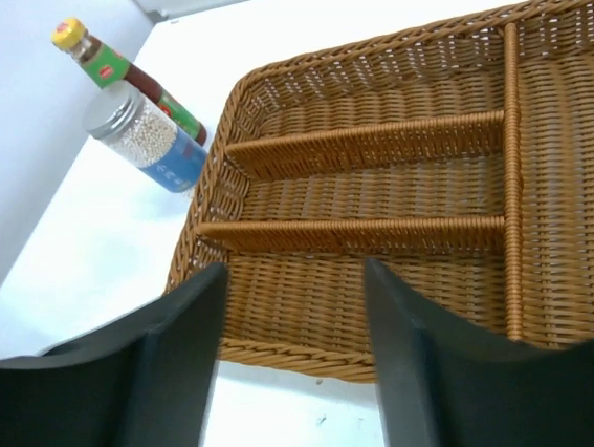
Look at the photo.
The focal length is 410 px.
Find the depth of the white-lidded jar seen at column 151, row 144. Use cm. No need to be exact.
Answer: 39 cm
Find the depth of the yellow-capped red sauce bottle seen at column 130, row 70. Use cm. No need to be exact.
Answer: 44 cm
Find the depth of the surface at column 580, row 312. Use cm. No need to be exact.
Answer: 25 cm
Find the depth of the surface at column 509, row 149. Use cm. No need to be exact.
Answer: 26 cm
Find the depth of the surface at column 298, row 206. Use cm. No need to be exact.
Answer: 40 cm
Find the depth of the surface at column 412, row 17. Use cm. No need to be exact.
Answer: 45 cm
